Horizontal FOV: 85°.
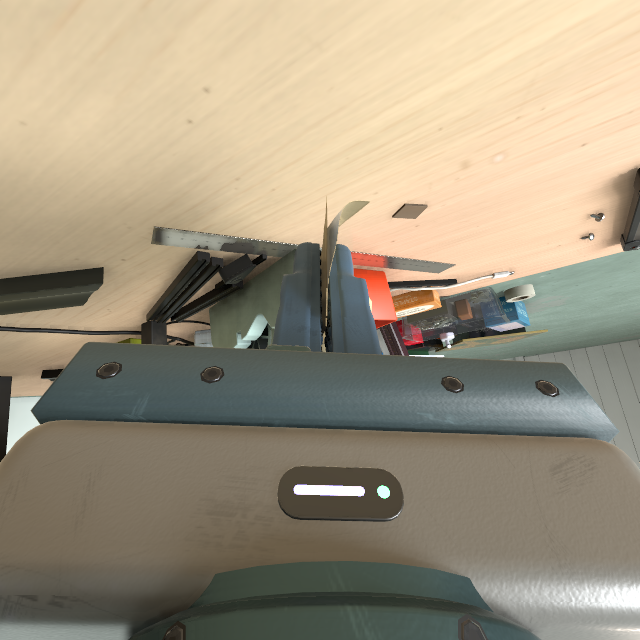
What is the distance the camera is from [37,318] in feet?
1.38

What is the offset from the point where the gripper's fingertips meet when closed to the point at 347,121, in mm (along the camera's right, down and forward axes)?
(14, -79, 24)

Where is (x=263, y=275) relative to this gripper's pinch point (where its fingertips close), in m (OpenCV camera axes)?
(-0.060, -0.020, 0.201)

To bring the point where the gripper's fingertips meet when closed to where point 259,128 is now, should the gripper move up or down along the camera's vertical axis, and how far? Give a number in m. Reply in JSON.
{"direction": "up", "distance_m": 0.074}

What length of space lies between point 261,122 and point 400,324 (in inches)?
24.34

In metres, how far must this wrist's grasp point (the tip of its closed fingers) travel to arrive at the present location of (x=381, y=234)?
0.18

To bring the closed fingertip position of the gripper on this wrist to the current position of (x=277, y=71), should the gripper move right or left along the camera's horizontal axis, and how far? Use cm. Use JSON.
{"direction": "left", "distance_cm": 2.0}

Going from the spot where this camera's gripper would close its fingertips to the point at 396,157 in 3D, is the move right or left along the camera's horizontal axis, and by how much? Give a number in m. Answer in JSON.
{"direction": "right", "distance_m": 0.047}

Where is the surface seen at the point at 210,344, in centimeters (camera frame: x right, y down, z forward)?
(-18.0, 4.0, 57.0)

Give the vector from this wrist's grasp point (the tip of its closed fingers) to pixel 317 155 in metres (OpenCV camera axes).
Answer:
(-0.002, -0.072, 0.046)

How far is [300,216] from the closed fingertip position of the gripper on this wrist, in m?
0.12

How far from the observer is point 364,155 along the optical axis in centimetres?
21.3

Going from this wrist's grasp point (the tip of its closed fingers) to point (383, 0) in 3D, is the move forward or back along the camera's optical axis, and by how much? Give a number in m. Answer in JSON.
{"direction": "back", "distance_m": 0.031}

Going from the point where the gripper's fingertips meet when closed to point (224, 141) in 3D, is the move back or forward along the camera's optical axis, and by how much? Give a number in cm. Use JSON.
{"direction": "forward", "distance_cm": 2.6}

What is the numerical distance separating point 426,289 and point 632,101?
29.5cm

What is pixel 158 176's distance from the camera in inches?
8.18

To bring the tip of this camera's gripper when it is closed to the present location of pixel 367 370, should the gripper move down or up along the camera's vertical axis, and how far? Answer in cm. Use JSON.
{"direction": "down", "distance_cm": 3.8}

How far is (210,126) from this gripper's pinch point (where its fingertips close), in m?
0.09

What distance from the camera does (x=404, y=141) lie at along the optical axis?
206 millimetres

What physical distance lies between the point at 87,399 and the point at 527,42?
0.21 m
